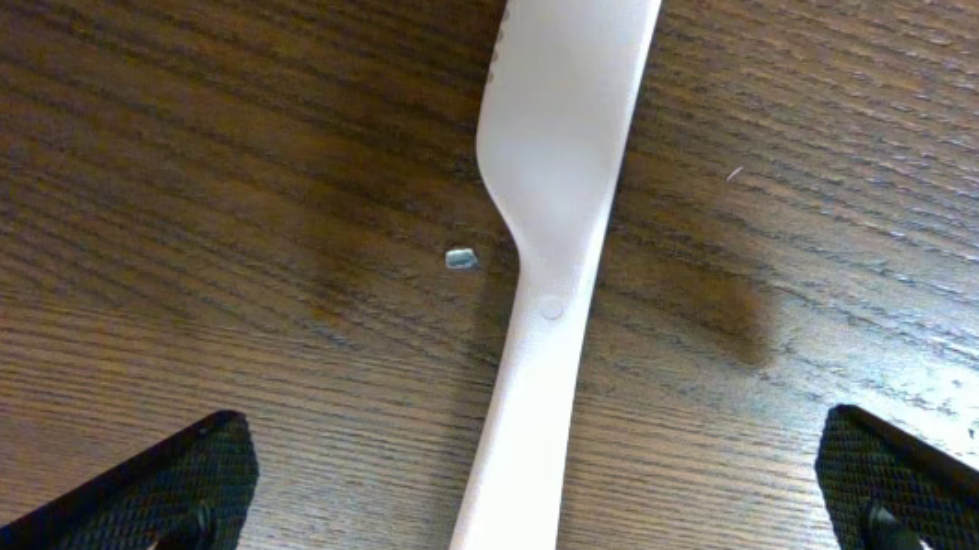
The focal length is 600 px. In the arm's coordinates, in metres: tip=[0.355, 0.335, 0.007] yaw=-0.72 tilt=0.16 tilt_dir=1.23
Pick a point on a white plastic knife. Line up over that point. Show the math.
White plastic knife: at (567, 100)
Going straight down, the gripper lands at: (538, 405)
Offset right in the picture ≈ 0.004 m
Offset up in the picture ≈ 0.051 m
Picture right, in the arm's axes = (cos(yaw), sin(yaw)) = (cos(-0.72), sin(-0.72)) = (0.752, -0.659)
Picture up, in the arm's axes = (-sin(yaw), cos(yaw)) = (0.659, 0.752)
Move = offset right × picture right + offset up × picture up = 0.004 × (0.752, -0.659) + 0.051 × (0.659, 0.752) = (0.037, 0.036) m
Target = tip + move = (0.355, 0.335) + (0.037, 0.036) = (0.392, 0.371) m
Distance to move = √(0.037² + 0.036²) = 0.052 m
Lined up before the move (within 0.02 m)? 0.052 ≥ 0.02, so no
